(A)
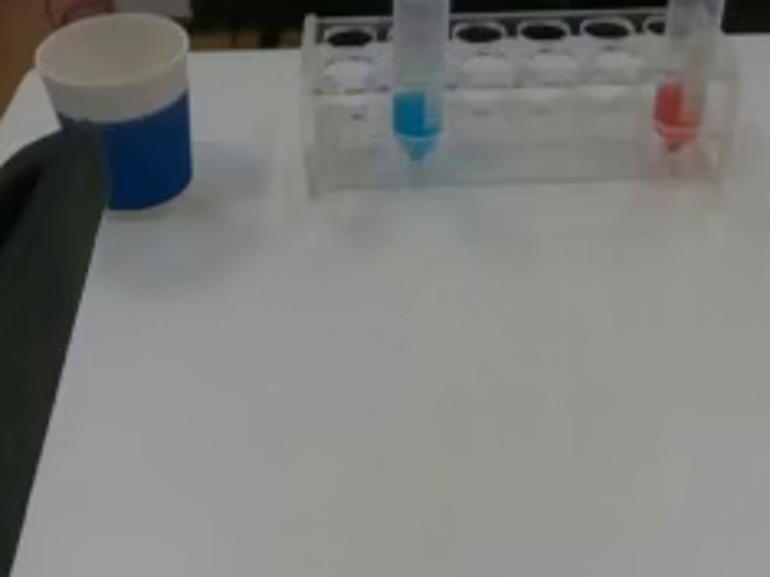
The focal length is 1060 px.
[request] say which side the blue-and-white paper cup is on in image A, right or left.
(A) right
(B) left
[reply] B
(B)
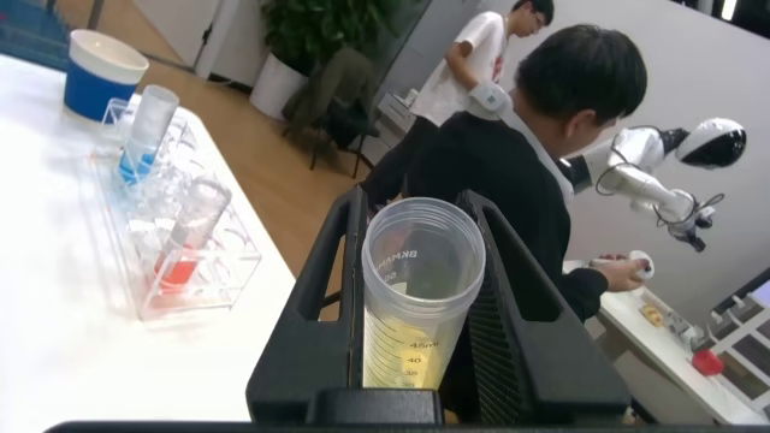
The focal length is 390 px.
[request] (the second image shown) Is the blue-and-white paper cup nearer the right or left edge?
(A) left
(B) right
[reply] A
